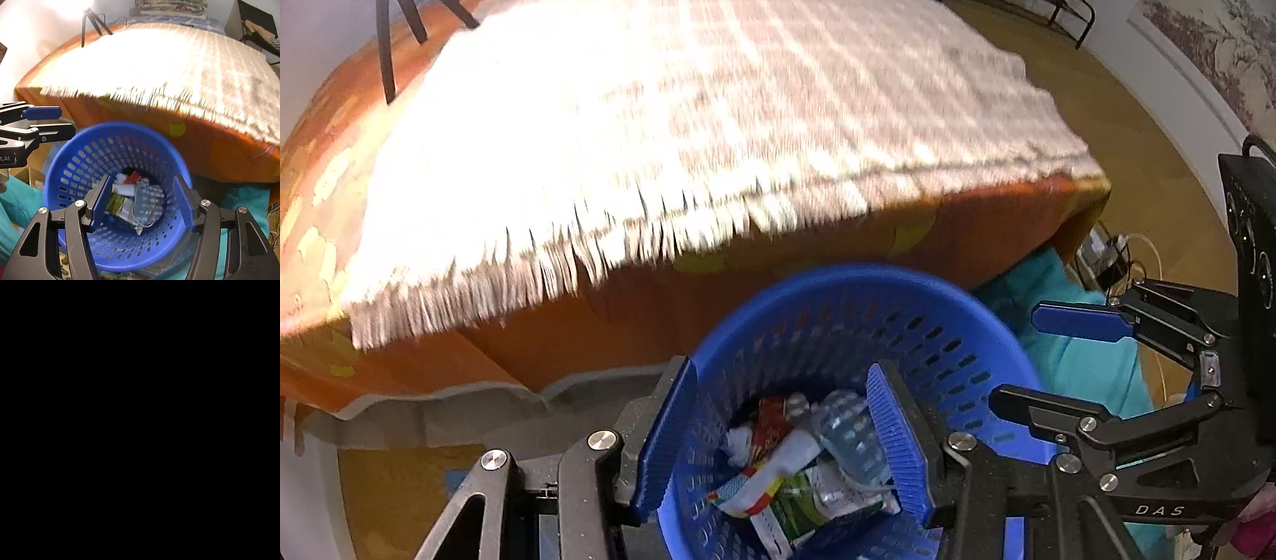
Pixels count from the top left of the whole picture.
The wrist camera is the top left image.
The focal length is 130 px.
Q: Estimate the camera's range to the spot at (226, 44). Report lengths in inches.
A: 12.0 inches
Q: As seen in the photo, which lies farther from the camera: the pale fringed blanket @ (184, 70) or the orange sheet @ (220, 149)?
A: The pale fringed blanket
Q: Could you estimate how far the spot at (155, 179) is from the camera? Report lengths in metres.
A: 0.375 metres
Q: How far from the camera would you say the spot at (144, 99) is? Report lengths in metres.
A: 0.188 metres
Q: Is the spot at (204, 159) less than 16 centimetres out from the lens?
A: No
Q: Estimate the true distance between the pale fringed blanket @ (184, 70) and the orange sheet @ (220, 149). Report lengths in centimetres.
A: 15.3 centimetres
